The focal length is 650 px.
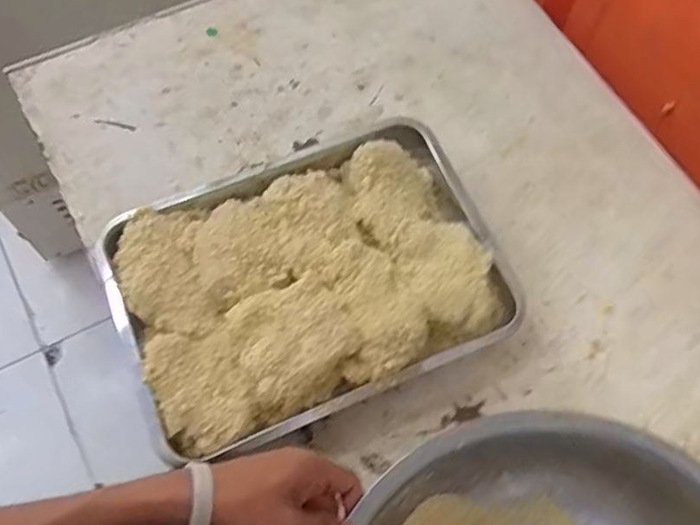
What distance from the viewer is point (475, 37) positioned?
857mm

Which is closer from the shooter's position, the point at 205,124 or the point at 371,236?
the point at 371,236

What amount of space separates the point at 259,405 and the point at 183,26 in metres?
0.532

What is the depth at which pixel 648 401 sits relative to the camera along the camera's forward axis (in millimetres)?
666

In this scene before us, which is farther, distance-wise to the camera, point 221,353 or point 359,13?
point 359,13

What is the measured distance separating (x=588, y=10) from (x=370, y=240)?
53.1 centimetres

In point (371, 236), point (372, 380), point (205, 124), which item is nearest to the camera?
point (372, 380)

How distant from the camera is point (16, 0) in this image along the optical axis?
3.348 feet

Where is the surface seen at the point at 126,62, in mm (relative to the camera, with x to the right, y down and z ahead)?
(-282, -254, 844)

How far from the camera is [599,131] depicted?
803 millimetres

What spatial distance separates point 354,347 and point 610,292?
11.86 inches

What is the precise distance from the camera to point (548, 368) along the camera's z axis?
68.0 cm

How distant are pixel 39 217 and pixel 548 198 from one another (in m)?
1.132

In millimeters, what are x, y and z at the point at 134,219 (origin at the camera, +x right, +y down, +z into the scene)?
(-226, -45, 699)

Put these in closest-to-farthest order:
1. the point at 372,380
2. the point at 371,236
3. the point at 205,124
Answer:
the point at 372,380, the point at 371,236, the point at 205,124

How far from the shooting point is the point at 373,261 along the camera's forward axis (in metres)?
0.668

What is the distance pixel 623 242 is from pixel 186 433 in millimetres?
517

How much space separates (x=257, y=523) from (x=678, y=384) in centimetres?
47.3

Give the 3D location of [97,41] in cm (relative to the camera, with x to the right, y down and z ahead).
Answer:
(-32.3, -28.4, 85.9)

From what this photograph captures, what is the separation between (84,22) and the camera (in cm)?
109.0

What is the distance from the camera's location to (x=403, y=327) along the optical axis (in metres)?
0.627

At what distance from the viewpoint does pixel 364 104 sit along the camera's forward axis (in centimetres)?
81.5
